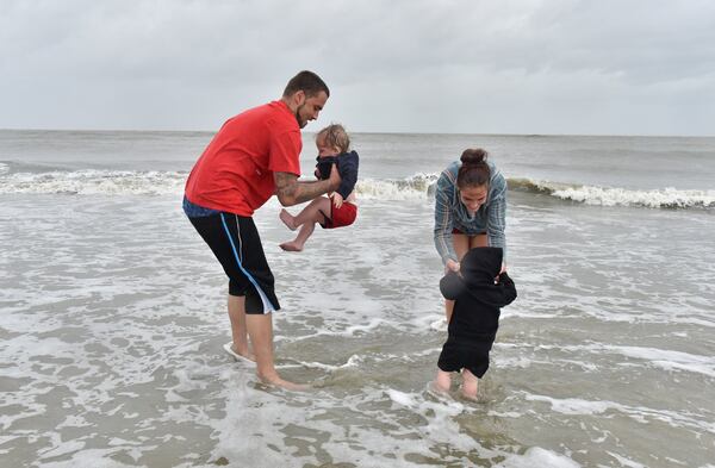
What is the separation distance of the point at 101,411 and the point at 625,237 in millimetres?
9441

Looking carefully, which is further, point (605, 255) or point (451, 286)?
point (605, 255)

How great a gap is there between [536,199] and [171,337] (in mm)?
14927

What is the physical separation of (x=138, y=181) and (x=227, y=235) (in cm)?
1760

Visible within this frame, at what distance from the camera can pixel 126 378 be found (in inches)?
157

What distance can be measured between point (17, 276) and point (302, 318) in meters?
3.54

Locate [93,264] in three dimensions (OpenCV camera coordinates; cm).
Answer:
(-337, 40, 722)

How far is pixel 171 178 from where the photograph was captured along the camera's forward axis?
21531mm

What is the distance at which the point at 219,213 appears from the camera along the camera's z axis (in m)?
3.63

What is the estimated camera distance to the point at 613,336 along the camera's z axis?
4.93 meters

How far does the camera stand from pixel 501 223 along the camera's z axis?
3.89 metres

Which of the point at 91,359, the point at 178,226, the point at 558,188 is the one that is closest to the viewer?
the point at 91,359

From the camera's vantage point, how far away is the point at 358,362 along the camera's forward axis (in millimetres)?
4332

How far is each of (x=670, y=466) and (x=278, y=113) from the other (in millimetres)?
2974

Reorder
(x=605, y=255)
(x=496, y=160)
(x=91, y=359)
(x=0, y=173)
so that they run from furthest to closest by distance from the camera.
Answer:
(x=496, y=160) → (x=0, y=173) → (x=605, y=255) → (x=91, y=359)

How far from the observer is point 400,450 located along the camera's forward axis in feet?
10.1

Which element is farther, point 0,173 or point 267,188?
point 0,173

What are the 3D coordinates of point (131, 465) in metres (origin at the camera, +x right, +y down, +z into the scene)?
(-1.15, 1.17, 2.88)

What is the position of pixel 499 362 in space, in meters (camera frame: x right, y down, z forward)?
(1.09, 0.98, 4.32)

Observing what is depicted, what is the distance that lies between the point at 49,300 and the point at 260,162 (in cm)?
335

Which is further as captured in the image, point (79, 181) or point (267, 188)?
point (79, 181)

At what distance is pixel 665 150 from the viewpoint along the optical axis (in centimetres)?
5481

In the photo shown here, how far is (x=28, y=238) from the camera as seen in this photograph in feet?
28.9
